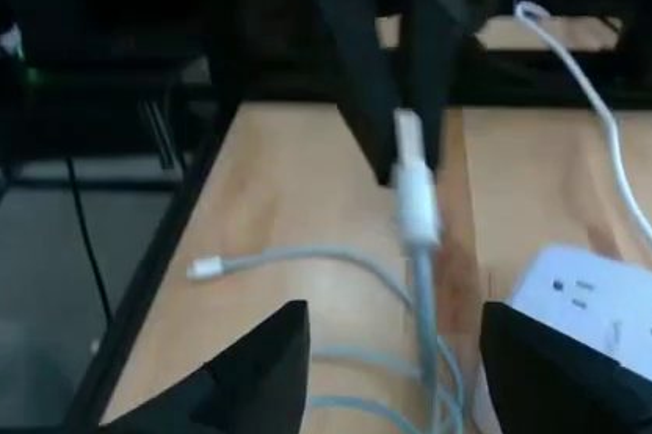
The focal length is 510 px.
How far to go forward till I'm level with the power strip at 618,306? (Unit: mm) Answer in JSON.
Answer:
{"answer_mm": 128}
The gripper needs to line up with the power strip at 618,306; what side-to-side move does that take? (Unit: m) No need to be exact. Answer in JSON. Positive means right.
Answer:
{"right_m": 0.12}
